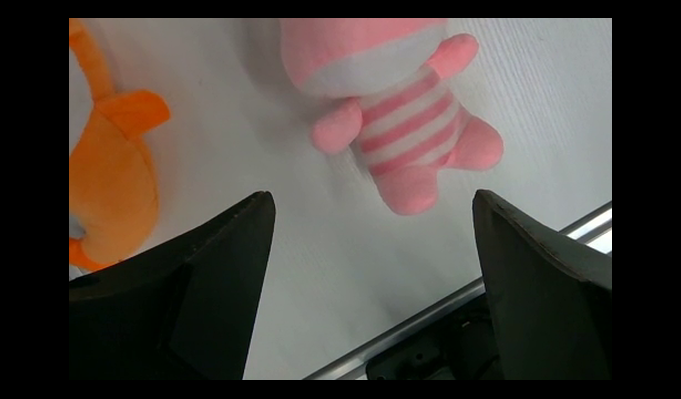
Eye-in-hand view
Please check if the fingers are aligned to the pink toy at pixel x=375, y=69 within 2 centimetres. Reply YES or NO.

NO.

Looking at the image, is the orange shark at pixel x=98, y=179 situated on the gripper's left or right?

Left.

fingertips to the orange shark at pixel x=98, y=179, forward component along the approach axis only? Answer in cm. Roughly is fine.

7 centimetres.

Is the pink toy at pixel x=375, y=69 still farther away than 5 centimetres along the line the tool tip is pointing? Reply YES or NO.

YES.

